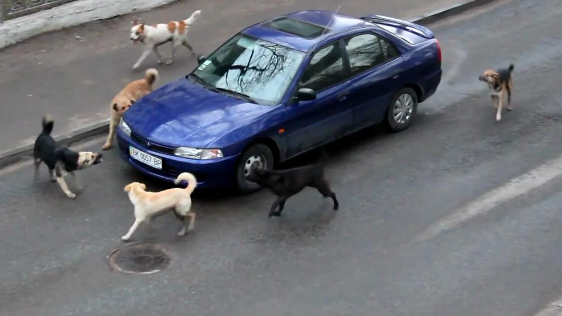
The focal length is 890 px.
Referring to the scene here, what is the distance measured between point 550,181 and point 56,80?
7034mm

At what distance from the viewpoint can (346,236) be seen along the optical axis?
29.8ft

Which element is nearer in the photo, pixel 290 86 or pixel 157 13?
pixel 290 86

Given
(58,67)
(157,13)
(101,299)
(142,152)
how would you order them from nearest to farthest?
(101,299)
(142,152)
(58,67)
(157,13)

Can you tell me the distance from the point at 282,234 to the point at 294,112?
5.23 ft

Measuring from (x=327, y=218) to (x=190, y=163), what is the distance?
5.12ft

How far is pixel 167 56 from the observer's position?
14.0m

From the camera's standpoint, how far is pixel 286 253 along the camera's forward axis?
8.72 meters

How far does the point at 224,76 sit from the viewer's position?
417 inches

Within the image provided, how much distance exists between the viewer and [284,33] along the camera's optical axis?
10.8m

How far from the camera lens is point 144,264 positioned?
8.46m

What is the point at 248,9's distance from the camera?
16.1 metres

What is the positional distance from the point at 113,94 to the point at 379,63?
3.84 m

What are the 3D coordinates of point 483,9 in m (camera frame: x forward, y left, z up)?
(16.69, -3.80, 2.79)

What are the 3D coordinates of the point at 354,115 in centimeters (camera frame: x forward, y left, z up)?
(1080, -89, 52)

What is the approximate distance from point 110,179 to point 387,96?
11.7 feet

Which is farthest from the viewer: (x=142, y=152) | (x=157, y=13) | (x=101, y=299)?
(x=157, y=13)

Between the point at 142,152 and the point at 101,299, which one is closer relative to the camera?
the point at 101,299

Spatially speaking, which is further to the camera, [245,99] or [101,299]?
[245,99]

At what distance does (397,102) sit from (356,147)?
2.66 feet

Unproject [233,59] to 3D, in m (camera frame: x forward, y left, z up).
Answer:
(10.73, 0.58, 1.19)

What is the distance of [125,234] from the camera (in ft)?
29.4

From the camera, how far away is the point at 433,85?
1186cm
